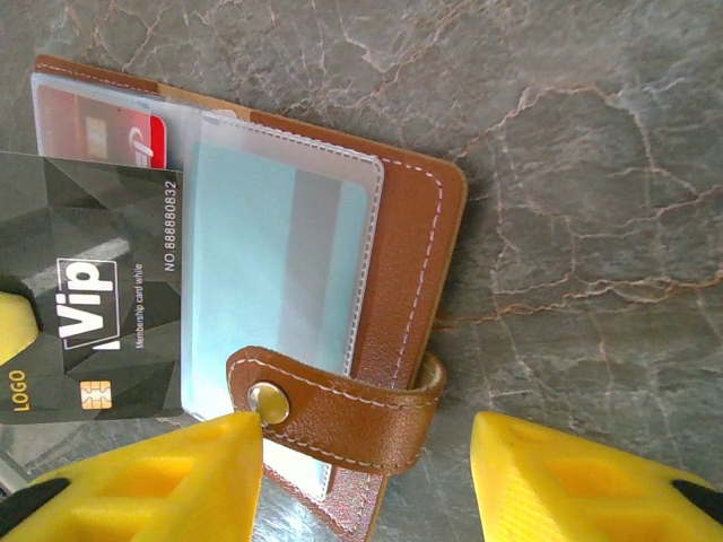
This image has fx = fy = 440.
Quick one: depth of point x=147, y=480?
Its depth is about 2.8 in.
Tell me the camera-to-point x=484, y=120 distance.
Depth: 3.3 in.
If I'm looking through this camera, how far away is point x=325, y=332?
Depth: 4.1 in.
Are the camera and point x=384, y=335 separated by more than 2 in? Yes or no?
Yes.
